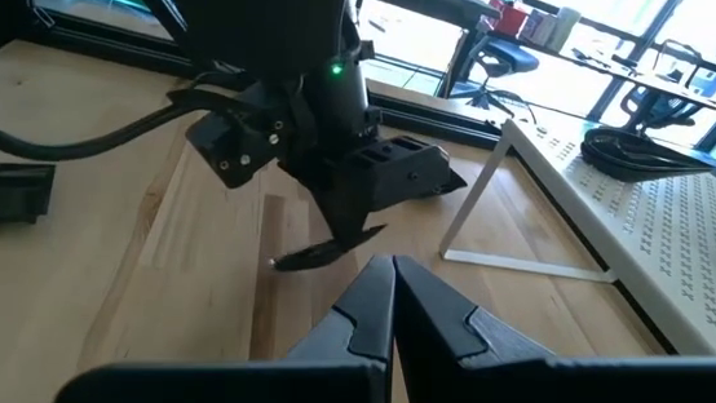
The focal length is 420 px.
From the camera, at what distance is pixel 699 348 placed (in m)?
0.181

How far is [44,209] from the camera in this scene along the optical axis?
301 mm

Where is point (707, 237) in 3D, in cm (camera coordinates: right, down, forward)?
(23.0, 2.3, 27.3)

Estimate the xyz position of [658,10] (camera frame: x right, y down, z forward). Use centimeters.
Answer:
(246.1, -156.4, 339.0)

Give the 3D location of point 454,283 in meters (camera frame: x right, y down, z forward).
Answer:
(0.092, 0.079, 0.401)

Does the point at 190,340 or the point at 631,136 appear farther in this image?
the point at 631,136

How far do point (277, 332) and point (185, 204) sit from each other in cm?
15.0

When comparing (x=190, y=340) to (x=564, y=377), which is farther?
(x=190, y=340)

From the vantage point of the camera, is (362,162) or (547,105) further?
(547,105)

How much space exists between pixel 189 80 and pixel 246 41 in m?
0.439

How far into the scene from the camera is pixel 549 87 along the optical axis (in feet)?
11.352

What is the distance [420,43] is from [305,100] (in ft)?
10.711

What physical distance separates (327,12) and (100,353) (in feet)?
0.771

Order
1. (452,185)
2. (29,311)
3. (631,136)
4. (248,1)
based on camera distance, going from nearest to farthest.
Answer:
(248,1) < (29,311) < (631,136) < (452,185)

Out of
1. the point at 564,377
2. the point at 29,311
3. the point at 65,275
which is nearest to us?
the point at 564,377

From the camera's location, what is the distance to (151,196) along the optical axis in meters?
0.365

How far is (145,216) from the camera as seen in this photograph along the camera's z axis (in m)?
0.345

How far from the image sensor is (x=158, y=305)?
286mm

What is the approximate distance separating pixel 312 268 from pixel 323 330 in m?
0.282

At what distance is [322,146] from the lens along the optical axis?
254mm

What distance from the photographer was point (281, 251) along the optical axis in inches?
14.33

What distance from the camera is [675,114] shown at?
3272 millimetres

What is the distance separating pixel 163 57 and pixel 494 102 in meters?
3.012
